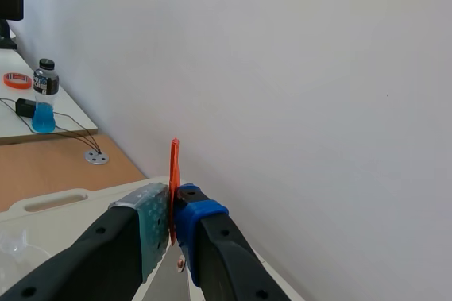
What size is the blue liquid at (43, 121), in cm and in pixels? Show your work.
Actual size ≈ 9.1 cm
Edges: (43, 103), (43, 133)
Size in the image = 133 − 103 = 30 px
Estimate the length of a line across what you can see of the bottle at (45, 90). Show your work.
Actual size ≈ 22.6 cm
Edges: (44, 133), (46, 59)
Size in the image = √((46 − 44)² + (133 − 59)²) = 74 px
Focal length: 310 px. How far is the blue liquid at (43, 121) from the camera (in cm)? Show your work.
Distance from the camera = focal length × actual size ÷ size in the image = 310 × 9.1 ÷ 30 = 94.0 cm
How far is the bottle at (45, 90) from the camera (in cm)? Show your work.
Distance from the camera = focal length × actual size ÷ size in the image = 310 × 22.6 ÷ 74 = 94.7 cm
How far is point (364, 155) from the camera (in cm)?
53.8
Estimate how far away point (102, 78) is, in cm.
105.1
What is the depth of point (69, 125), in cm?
105.6
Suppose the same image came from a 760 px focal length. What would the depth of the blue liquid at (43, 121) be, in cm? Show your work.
Distance from the camera = focal length × actual size ÷ size in the image = 760 × 9.1 ÷ 30 = 230.5 cm
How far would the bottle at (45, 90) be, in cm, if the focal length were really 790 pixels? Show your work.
Distance from the camera = focal length × actual size ÷ size in the image = 790 × 22.6 ÷ 74 = 241.3 cm
